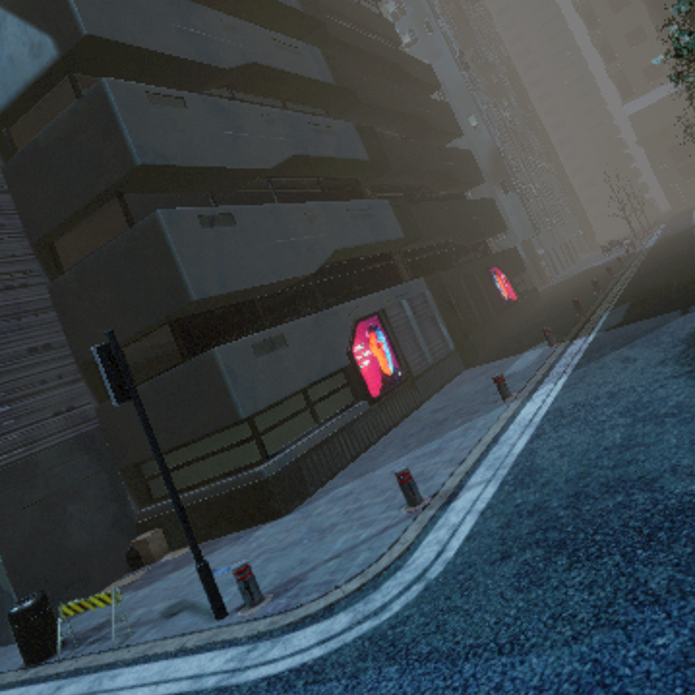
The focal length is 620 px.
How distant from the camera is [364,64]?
27518 millimetres

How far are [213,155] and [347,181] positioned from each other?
862cm

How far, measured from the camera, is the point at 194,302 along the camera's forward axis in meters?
12.7

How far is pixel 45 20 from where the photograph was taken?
1288 centimetres

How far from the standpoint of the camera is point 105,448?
1465cm

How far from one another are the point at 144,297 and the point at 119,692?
7.33 metres

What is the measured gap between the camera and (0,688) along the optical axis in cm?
1069

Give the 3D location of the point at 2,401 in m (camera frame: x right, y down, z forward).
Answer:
(-6.81, 0.93, 13.20)

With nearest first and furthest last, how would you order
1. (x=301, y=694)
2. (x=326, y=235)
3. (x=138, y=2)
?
(x=301, y=694) < (x=138, y=2) < (x=326, y=235)

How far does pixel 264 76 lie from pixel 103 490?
484 inches

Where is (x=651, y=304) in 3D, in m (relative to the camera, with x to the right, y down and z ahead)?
(8.73, -1.29, 17.15)

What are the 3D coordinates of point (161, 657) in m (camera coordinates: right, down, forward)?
(-2.27, 3.76, 8.63)

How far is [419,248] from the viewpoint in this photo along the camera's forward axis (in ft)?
86.7

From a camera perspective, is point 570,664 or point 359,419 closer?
point 570,664

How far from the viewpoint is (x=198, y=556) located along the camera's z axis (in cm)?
866

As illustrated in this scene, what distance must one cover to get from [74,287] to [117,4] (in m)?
6.43

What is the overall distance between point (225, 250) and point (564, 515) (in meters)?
9.33

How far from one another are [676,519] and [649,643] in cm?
164

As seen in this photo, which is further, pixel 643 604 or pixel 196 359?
pixel 196 359

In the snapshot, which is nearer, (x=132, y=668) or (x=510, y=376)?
(x=132, y=668)

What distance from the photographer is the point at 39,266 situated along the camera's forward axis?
14.7m

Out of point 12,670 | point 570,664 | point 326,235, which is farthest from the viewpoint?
point 326,235

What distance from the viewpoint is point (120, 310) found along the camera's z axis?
13618 millimetres
